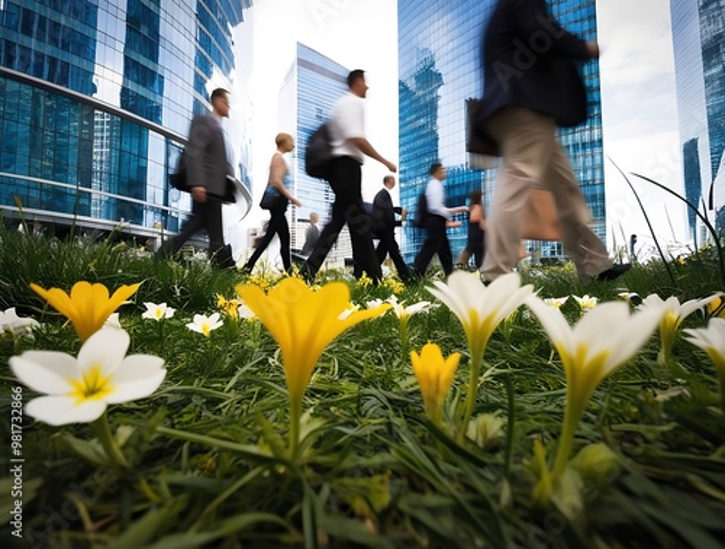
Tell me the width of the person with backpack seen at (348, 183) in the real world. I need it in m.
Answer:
0.54
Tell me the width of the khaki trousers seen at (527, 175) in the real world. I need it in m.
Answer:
0.49
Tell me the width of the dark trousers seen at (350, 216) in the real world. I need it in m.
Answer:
0.38
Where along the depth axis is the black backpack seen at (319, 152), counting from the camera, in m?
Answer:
3.47
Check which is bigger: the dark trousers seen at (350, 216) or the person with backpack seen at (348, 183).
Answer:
person with backpack
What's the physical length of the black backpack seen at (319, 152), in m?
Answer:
0.44
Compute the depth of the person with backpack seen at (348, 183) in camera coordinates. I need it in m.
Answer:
3.49
